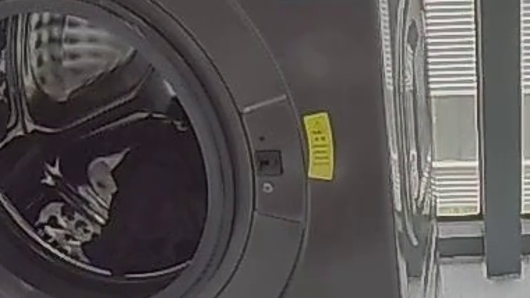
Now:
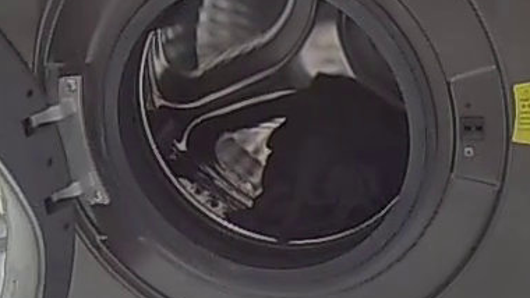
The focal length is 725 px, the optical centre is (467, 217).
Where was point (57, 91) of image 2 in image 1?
out of view
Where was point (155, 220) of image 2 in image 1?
out of view
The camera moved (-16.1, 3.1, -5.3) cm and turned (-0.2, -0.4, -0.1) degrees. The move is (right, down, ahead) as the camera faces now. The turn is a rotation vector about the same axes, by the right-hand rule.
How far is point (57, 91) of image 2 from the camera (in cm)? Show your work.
In image 1: out of view, so can't triangulate
Depth by eye: about 63.1 cm
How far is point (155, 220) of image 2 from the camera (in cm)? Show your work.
In image 1: out of view, so can't triangulate
Depth by eye: about 69.1 cm
